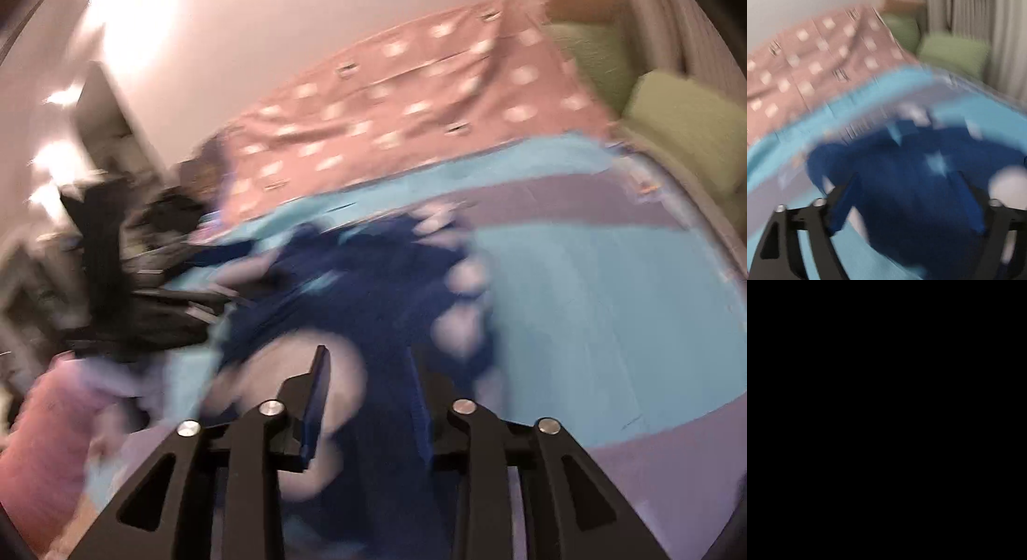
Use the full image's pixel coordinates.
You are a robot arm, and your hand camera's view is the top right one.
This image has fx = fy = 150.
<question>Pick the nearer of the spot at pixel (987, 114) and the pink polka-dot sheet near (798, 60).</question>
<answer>the spot at pixel (987, 114)</answer>
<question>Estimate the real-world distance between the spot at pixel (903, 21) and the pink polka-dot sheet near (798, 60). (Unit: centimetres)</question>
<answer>87.9 cm</answer>
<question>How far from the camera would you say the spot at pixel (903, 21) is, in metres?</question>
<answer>0.946 m</answer>
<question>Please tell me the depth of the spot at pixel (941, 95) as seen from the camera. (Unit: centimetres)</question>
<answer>45.4 cm</answer>
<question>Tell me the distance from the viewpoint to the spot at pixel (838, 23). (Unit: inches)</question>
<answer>29.7 in</answer>
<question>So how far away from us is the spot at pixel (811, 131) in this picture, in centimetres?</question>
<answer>51.5 cm</answer>
